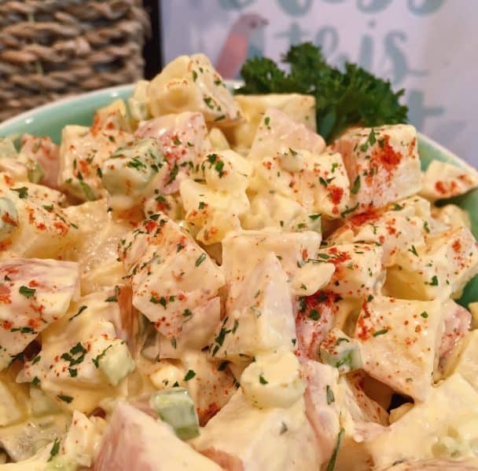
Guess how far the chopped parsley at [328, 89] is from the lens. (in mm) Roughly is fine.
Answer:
approx. 298 millimeters
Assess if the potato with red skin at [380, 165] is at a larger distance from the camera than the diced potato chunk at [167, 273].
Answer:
yes
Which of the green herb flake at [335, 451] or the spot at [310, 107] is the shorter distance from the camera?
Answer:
the green herb flake at [335, 451]
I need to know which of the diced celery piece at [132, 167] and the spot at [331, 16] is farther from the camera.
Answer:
the spot at [331, 16]
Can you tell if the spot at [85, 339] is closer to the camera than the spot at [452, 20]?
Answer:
yes
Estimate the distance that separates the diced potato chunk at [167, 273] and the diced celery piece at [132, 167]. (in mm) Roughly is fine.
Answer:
approx. 35 millimeters
